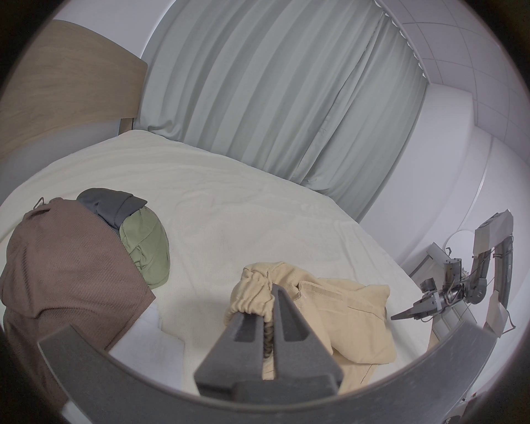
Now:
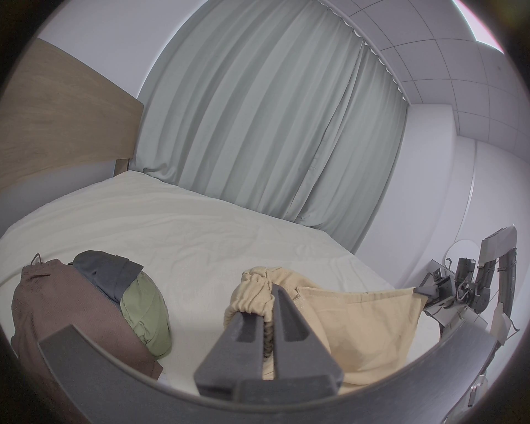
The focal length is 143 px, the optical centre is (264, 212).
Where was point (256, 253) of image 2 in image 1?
[261, 203]
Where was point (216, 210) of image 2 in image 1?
[222, 165]
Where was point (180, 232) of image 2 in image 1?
[186, 178]
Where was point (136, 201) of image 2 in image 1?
[141, 153]
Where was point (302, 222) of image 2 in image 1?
[309, 186]
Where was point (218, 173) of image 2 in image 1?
[224, 129]
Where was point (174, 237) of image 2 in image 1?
[180, 182]
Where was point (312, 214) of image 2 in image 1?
[319, 178]
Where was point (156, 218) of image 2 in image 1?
[161, 166]
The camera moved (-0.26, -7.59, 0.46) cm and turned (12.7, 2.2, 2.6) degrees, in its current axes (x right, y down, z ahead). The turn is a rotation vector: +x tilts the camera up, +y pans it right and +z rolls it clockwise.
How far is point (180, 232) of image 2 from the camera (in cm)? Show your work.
Same point in image 1: (186, 178)
Lens distortion: too large to triangulate
Depth ≈ 47.8 cm
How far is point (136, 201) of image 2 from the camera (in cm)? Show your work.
Same point in image 1: (141, 153)
Lens distortion: too large to triangulate
Depth ≈ 49.2 cm
